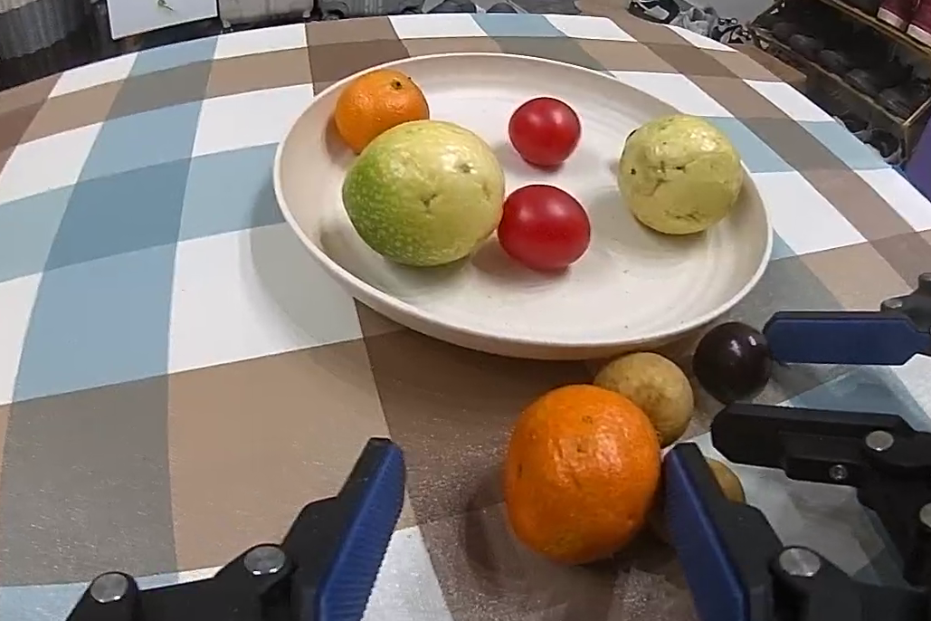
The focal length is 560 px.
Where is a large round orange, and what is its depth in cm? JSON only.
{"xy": [582, 471], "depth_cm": 10.7}
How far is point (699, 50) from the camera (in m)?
0.444
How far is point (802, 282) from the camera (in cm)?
22.8
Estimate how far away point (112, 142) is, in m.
0.222
